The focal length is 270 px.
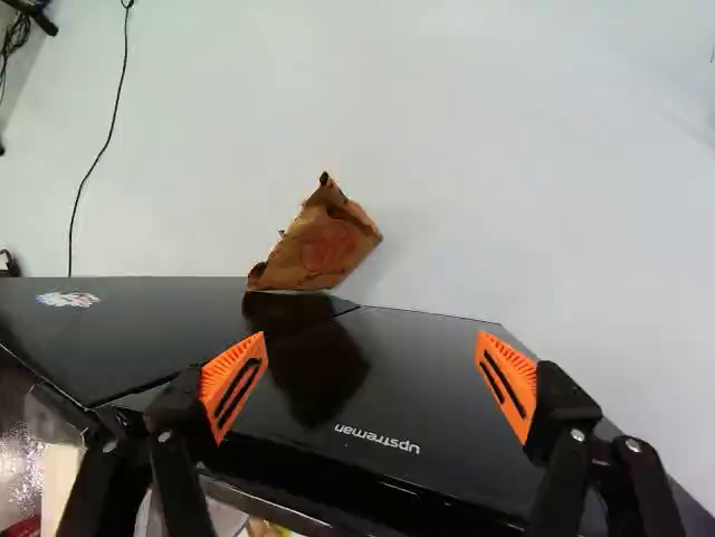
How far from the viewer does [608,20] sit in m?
0.784

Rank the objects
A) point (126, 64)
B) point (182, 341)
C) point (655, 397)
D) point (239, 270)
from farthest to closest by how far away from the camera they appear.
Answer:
point (126, 64) > point (239, 270) > point (655, 397) > point (182, 341)

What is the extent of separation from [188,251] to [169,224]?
0.587ft

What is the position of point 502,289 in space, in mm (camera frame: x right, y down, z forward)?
(434, 30, 869)

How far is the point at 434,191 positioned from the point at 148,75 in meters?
1.585

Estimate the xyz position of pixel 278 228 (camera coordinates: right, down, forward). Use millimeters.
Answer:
(-374, -213, 1114)

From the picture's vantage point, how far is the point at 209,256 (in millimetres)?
1217

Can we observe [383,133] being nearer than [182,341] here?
No

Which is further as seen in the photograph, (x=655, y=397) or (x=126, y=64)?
(x=126, y=64)

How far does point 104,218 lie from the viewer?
141.5cm

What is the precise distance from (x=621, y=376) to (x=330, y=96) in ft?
4.499

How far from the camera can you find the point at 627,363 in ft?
2.541

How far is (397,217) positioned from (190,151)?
1.047 m

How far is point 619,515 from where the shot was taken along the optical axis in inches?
3.56

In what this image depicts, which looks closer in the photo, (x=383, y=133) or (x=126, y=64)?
(x=383, y=133)

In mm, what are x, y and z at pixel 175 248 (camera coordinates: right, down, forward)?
(-922, -148, 1272)

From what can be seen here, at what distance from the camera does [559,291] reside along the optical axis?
0.824 meters

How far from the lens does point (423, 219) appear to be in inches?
36.99

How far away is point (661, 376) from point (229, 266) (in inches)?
61.80

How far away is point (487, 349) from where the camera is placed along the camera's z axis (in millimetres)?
164

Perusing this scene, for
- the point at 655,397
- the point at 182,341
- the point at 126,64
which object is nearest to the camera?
the point at 182,341

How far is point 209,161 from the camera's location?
1210 millimetres

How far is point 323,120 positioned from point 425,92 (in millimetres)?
394
